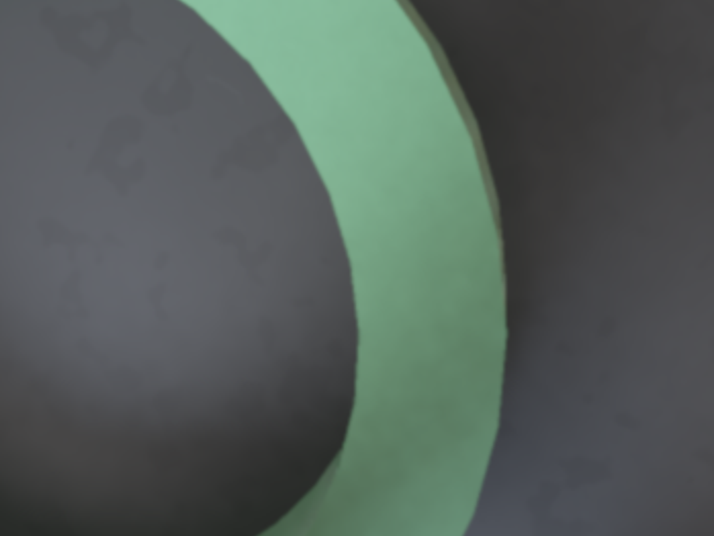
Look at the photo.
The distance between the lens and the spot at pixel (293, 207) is 13 centimeters.
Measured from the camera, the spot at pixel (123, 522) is 14 centimeters away.
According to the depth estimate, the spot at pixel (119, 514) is 14 centimeters from the camera.
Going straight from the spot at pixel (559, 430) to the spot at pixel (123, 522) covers 5 centimeters.
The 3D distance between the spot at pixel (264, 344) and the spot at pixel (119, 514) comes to 3 centimeters.
